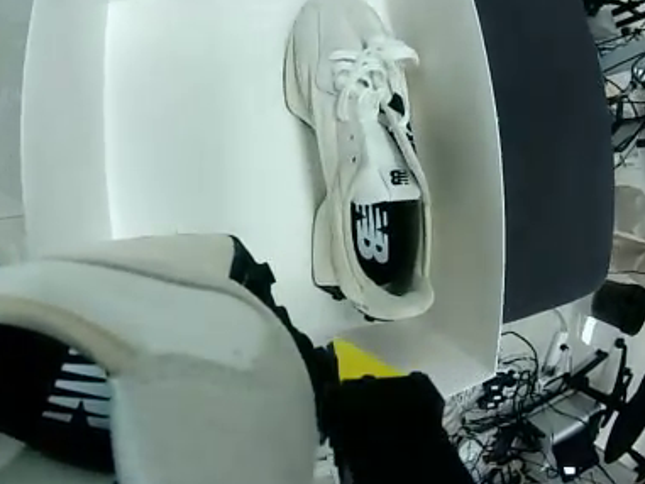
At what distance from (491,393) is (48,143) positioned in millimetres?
1634

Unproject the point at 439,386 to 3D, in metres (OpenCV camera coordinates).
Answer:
(0.087, 0.107, 0.238)

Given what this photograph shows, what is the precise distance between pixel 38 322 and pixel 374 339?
0.31 meters

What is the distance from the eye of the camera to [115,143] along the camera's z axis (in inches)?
11.11

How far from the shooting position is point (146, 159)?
291 millimetres

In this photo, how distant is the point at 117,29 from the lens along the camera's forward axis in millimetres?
264

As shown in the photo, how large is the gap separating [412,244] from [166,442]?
0.26 metres

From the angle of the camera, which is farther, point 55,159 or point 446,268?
point 446,268

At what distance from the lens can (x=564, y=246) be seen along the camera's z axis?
416 mm

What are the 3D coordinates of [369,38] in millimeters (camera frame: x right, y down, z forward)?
(40, -160, 249)

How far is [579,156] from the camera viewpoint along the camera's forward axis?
40.5 cm

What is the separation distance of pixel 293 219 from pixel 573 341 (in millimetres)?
1837

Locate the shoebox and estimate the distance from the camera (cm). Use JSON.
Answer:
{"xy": [68, 71], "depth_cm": 19.9}

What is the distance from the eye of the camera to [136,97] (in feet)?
0.92

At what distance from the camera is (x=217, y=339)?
0.07 m

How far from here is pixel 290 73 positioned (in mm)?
298

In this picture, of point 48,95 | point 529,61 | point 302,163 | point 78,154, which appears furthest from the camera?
point 529,61

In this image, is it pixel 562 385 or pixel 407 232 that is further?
pixel 562 385
